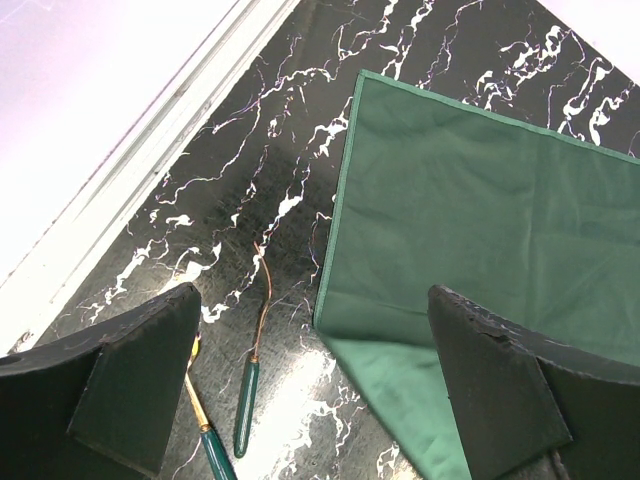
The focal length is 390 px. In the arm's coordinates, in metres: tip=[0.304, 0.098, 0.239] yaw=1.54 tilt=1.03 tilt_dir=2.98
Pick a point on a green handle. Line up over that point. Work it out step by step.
Green handle: at (250, 380)
Spot straight below the gripper: (264, 298)
Error right in the picture ≈ -0.011 m
Error up in the picture ≈ -0.073 m
Picture right, in the arm's axes = (cos(yaw), sin(yaw)) = (cos(1.54), sin(1.54)) = (0.031, 1.000)
Picture up, in the arm's axes = (-sin(yaw), cos(yaw)) = (-1.000, 0.031)
Move = error right · picture right + error up · picture up = -0.011 · (0.031, 1.000) + (-0.073) · (-1.000, 0.031) = (0.073, -0.013) m
Goal = tip + move = (0.304, 0.098) + (0.073, -0.013) = (0.377, 0.085) m
Length of the move = √(0.073² + (-0.013)²) = 0.074 m
Lined up already (within 0.02 m)? 0.074 ≥ 0.02, so no
